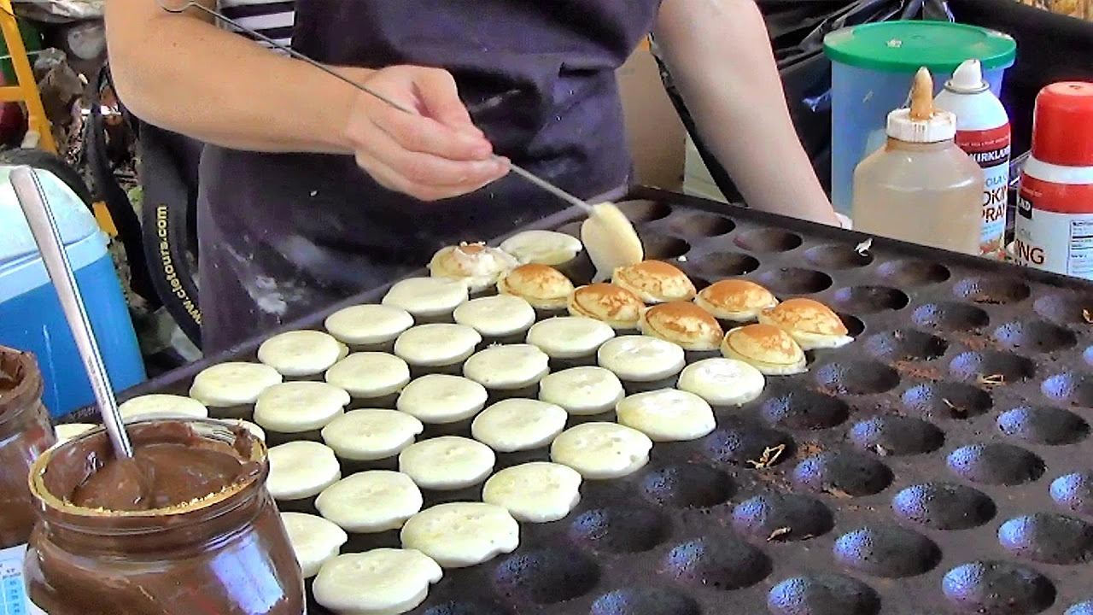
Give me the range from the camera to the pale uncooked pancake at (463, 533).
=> Somewhere near 89.4 centimeters.
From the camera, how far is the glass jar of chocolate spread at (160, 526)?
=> Somewhere near 69.4 centimeters.
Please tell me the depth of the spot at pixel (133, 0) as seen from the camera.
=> Roughly 121.7 centimeters from the viewpoint.
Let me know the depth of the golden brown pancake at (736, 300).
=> The camera is 111.9 centimeters from the golden brown pancake at (736, 300).
